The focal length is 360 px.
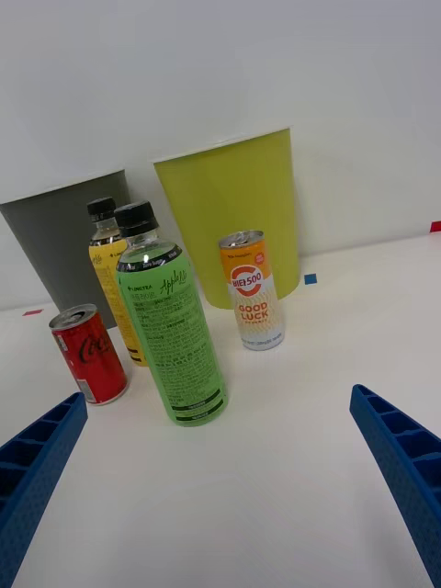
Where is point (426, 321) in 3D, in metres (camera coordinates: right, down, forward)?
(0.235, 0.030, 0.405)

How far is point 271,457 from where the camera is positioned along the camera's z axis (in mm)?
291

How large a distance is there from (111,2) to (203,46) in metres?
0.142

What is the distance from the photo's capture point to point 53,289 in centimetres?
56.6

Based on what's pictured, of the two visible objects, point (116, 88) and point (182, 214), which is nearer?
point (182, 214)

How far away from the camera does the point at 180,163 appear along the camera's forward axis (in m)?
0.439

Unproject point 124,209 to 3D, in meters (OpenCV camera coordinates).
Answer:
(-0.072, -0.065, 0.273)

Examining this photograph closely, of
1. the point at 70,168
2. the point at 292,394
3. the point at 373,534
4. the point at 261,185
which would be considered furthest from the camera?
the point at 70,168

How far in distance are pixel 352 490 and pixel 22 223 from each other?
515 millimetres

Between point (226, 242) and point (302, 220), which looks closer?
point (226, 242)

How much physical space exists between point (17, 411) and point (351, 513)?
38.9cm

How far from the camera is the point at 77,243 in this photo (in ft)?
1.689

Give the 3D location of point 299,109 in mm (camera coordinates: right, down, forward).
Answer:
(126, -289, 558)

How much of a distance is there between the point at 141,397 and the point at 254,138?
0.327 metres

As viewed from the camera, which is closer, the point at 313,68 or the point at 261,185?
the point at 261,185

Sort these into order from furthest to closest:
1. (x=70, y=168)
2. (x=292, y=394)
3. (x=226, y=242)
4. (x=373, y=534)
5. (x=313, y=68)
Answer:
(x=70, y=168)
(x=313, y=68)
(x=226, y=242)
(x=292, y=394)
(x=373, y=534)

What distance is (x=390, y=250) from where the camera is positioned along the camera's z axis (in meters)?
0.606

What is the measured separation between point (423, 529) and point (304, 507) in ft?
0.594

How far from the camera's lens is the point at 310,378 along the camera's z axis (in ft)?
1.200

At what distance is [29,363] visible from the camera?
0.545 m

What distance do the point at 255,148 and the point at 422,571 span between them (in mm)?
410

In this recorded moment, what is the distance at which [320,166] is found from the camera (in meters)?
0.596

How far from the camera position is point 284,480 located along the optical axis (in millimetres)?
269
